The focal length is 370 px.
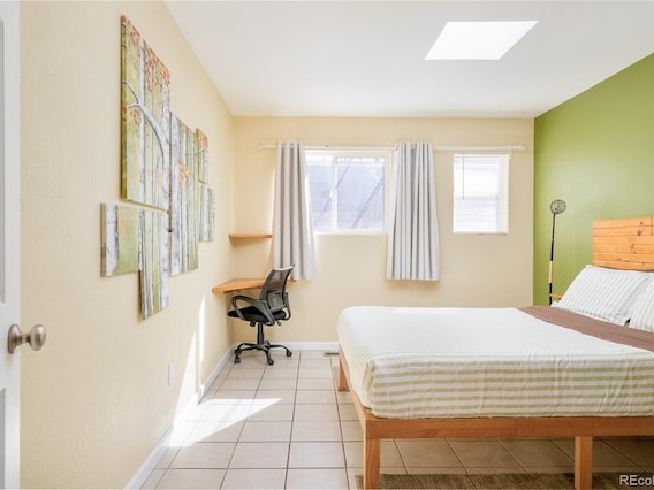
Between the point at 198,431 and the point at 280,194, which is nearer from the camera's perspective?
the point at 198,431

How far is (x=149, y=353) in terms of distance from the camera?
200 cm

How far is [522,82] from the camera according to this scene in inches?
131

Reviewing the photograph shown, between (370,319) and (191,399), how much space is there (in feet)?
4.69

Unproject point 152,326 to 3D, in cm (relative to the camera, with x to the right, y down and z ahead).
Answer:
(-96, 45, 205)

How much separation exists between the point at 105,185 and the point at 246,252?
2.73m

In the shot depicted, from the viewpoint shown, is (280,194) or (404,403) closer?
(404,403)

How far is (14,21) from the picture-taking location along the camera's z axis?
0.89 metres

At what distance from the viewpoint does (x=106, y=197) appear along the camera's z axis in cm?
157

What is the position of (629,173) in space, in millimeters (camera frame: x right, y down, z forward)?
(2410, -574, 2987)

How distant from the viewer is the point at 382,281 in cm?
429

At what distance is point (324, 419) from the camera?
259 cm

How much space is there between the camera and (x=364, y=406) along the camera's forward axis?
1.84 metres

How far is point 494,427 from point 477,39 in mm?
2524

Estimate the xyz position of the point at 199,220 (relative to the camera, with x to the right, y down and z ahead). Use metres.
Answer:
(-0.99, -0.19, 2.90)

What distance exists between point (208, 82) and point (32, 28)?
221 cm

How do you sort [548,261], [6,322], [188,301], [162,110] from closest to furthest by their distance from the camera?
[6,322], [162,110], [188,301], [548,261]

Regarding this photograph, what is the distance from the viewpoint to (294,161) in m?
4.13

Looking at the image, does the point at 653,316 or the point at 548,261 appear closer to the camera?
the point at 653,316

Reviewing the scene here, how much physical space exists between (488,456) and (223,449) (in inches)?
61.2

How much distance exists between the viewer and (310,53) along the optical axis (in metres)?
2.78

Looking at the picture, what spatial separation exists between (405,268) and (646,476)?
8.20 ft

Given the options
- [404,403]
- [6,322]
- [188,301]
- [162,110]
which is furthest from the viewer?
[188,301]
